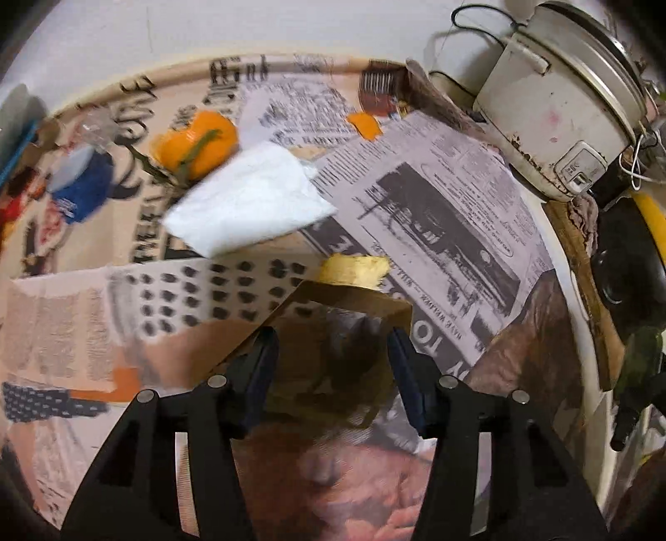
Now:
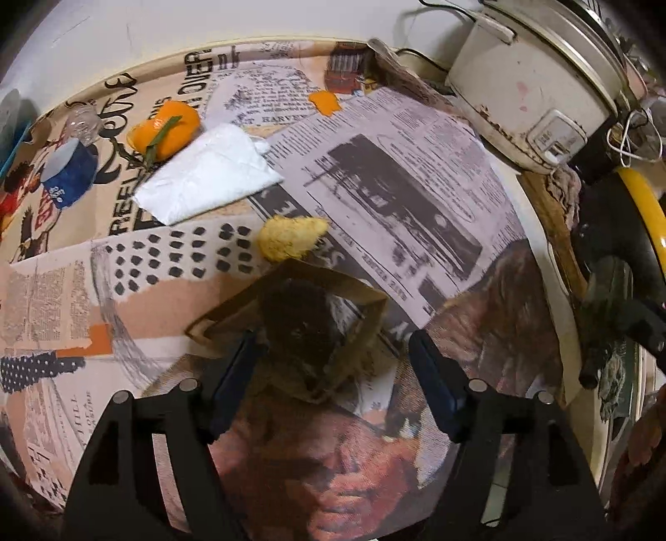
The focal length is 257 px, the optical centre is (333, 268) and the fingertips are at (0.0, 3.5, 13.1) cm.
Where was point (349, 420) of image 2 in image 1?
[409, 459]
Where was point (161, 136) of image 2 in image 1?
[196, 151]
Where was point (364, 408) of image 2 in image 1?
[423, 447]
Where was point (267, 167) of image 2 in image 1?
[318, 196]
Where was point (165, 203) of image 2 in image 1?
[202, 231]
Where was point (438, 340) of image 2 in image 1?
[487, 376]
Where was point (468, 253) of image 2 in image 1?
[509, 287]
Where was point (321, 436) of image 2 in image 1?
[382, 477]
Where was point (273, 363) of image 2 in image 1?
[331, 404]
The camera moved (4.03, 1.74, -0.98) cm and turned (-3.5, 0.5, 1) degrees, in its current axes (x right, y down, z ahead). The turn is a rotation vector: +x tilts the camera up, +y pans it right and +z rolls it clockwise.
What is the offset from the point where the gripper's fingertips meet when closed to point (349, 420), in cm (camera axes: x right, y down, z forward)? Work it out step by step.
In image 1: (409, 459)
Lens distortion: too large to triangulate
Depth by eye: about 14.4 cm
Right of the camera: about 1.0 cm
Down from the camera: about 9.7 cm
From the fingertips = (right, down, depth) - fingertips = (1.0, 9.7, 14.4) - (0.0, 3.5, 13.1) = (1.0, 6.2, 1.3) cm
Between the fingers? no
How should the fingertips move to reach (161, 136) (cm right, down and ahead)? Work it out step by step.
In image 1: (196, 151)
Lens distortion: too large to triangulate
Depth by eye: about 15.6 cm
Right of the camera: about -14.3 cm
Down from the camera: about -11.0 cm
From the fingertips = (right, down, depth) - fingertips = (-14.3, -11.0, 15.6) - (0.0, 3.5, 13.1) = (-14.3, -14.5, 2.5) cm
Between the fingers? no
